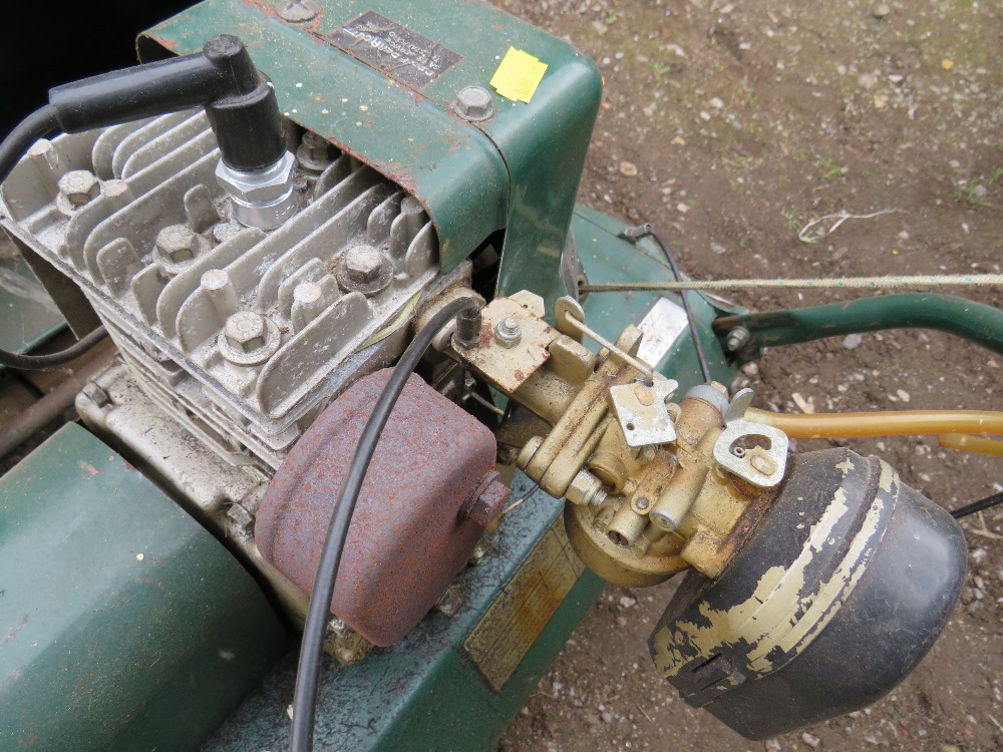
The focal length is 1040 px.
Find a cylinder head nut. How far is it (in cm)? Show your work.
Position in the image: (249, 338)
Edges: (219, 344), (278, 333)
Size in the image = sqrt((278 - 219)^2 + (344 - 333)^2) = 60 px
Actual size ≈ 2.0 cm
Distance from the camera = focal length * actual size / size in the image = 1040 * 2.0 / 60 = 34.7 cm
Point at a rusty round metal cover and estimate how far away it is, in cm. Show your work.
Position in the image: (387, 507)
Edges: (331, 610), (447, 399)
Size in the image = sqrt((447 - 331)^2 + (610 - 399)^2) = 241 px
Actual size ≈ 7.7 cm
Distance from the camera = focal length * actual size / size in the image = 1040 * 7.7 / 241 = 33.2 cm
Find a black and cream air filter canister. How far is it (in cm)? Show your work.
Position in the image: (814, 600)
Edges: (688, 702), (938, 506)
Size in the image = sqrt((938 - 688)^2 + (702 - 506)^2) = 318 px
Actual size ≈ 10.0 cm
Distance from the camera = focal length * actual size / size in the image = 1040 * 10.0 / 318 = 32.7 cm
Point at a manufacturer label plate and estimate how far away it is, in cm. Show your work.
Position in the image: (524, 608)
Edges: (481, 672), (566, 533)
Size in the image = sqrt((566 - 481)^2 + (672 - 533)^2) = 163 px
Actual size ≈ 7.2 cm
Distance from the camera = focal length * actual size / size in the image = 1040 * 7.2 / 163 = 45.9 cm
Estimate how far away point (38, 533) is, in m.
0.356
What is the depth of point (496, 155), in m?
0.380
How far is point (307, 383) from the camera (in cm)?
34.2
